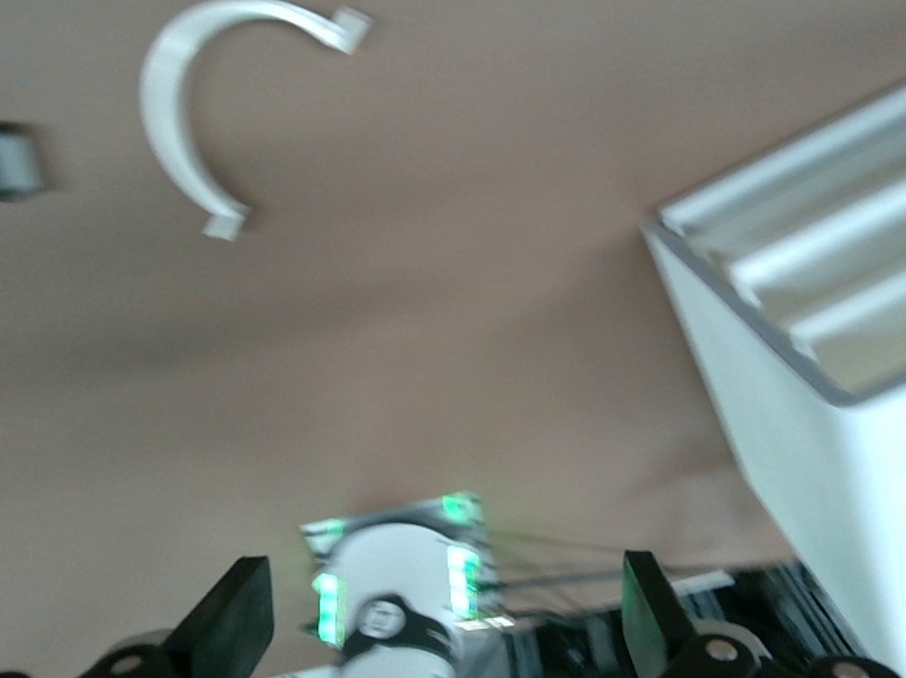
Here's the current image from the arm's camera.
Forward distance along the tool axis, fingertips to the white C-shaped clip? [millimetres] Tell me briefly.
Approx. 268mm.
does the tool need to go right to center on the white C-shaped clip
no
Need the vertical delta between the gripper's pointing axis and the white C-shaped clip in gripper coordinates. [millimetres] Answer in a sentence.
Move 250mm up.
